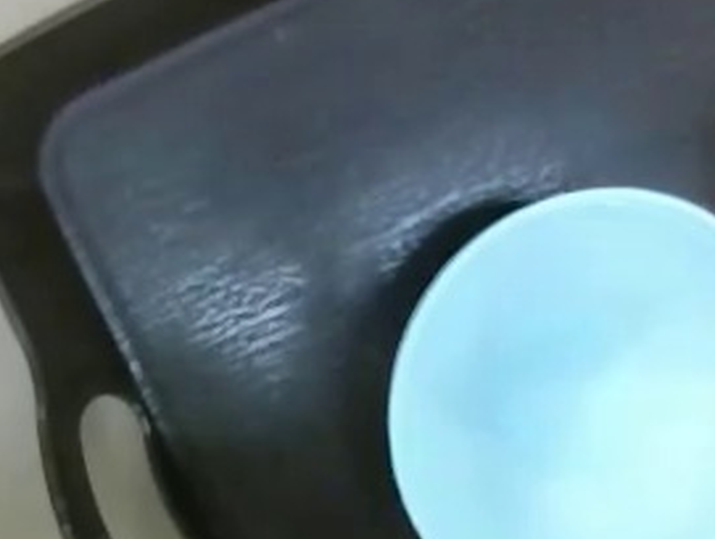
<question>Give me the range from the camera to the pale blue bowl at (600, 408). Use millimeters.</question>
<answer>257</answer>
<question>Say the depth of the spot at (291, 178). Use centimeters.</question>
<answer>27.7</answer>
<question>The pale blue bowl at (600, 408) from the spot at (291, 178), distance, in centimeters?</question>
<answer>10.9</answer>
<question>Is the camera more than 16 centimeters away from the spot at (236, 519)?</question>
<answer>Yes</answer>
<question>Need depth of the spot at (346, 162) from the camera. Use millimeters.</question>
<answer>279</answer>
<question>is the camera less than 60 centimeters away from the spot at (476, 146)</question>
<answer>Yes</answer>
